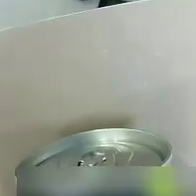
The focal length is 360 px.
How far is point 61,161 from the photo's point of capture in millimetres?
131

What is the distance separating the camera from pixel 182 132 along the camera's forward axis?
0.150m

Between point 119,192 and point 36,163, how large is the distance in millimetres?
35

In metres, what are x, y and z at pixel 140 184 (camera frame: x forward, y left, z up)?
(0.114, -0.014, -0.028)

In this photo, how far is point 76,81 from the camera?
139 millimetres

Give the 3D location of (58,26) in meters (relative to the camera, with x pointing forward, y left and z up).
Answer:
(0.135, 0.015, 0.028)

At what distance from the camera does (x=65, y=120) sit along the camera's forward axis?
0.460 feet

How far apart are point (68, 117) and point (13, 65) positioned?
30 millimetres

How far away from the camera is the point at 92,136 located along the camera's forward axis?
0.132 m

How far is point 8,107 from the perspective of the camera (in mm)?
136

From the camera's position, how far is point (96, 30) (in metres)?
0.138

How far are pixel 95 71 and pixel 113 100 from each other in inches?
0.52

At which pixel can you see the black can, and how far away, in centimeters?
[96, 152], 13.4 centimeters

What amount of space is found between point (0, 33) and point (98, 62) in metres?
0.039

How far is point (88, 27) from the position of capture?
0.450ft
